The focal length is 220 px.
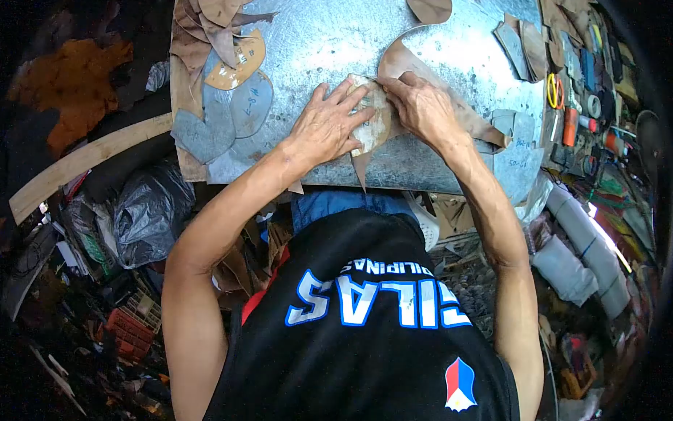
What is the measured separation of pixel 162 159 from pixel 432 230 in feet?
4.47

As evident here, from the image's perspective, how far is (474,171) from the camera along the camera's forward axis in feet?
0.86

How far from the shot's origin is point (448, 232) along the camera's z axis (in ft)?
4.95

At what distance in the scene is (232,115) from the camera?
0.34m

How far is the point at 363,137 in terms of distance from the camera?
382 millimetres

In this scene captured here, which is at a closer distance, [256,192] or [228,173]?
[256,192]

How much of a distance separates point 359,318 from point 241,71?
0.42 m

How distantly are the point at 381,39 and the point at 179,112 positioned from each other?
406mm

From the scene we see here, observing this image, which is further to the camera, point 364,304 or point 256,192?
point 256,192

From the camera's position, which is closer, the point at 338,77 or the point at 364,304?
the point at 364,304

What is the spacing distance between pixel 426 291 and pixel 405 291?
0.086 ft

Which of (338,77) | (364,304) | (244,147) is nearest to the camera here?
(364,304)

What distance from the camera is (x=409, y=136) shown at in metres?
0.38

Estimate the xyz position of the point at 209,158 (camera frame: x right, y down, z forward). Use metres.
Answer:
(-0.247, -0.102, 0.378)

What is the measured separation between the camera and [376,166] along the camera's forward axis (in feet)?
1.34

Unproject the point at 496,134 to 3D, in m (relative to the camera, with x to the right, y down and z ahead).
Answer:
(0.317, -0.148, 0.339)

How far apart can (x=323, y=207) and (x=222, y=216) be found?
10.80 inches

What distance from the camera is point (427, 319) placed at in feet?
0.70

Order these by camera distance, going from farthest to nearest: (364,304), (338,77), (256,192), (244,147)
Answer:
(244,147), (338,77), (256,192), (364,304)

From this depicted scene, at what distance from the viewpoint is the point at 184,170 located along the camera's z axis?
0.40 m

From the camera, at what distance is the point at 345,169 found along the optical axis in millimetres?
413

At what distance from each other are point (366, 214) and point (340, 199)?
0.337 ft

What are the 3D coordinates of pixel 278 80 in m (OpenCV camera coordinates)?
(-0.100, -0.226, 0.330)
